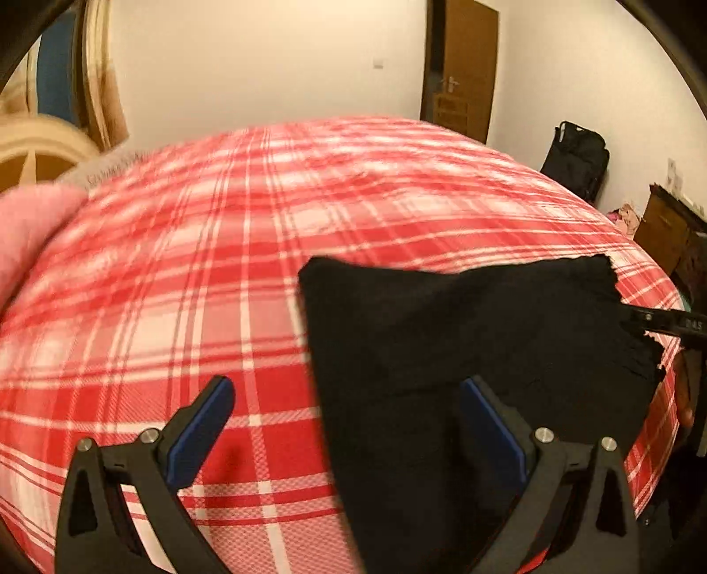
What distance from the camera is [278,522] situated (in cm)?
10.0

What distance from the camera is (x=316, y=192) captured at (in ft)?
1.286

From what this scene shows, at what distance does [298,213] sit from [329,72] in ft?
6.830

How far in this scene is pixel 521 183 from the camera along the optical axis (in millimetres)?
514

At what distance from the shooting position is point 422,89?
181.7 centimetres

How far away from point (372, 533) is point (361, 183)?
1.445 ft

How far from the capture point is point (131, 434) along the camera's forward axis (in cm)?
11.9

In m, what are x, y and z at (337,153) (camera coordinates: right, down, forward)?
(-0.018, -0.342, 0.560)

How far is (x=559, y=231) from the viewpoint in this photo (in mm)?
342

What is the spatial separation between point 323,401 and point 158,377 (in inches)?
4.77

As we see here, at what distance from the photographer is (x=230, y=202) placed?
0.366m

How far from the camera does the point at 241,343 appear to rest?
18.3cm

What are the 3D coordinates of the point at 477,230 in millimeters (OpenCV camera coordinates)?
(168, -89, 306)

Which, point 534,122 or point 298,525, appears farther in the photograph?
point 534,122

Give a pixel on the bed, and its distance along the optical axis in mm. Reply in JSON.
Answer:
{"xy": [248, 273], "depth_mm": 243}

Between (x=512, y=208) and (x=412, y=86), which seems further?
(x=412, y=86)

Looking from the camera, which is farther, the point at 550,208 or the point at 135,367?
the point at 550,208

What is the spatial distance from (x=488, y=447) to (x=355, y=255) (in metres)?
0.218
